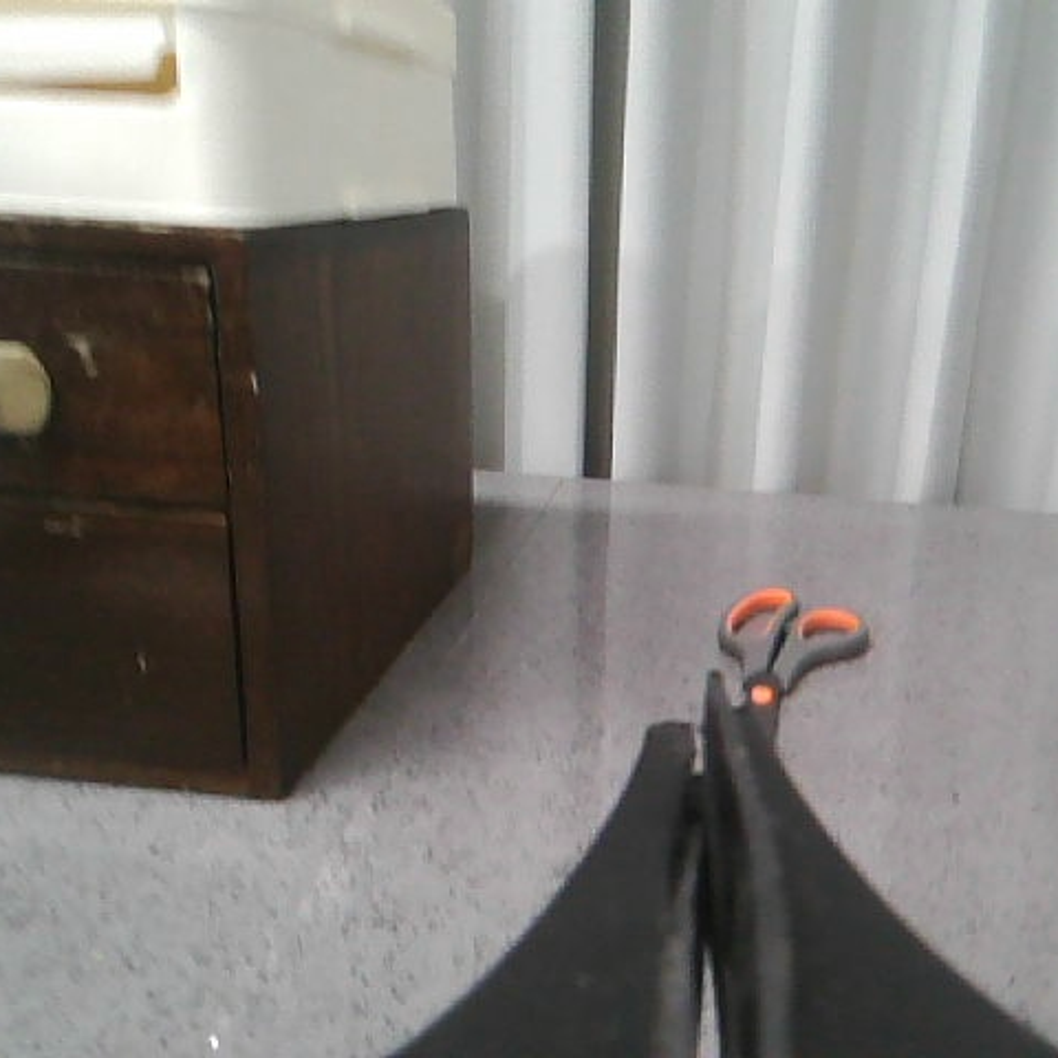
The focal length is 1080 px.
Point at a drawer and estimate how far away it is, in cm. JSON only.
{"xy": [120, 340], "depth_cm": 35.8}
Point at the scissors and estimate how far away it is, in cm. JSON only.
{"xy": [776, 640], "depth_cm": 56.6}
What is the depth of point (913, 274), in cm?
78.5
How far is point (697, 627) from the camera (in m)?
0.59
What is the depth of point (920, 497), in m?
0.83
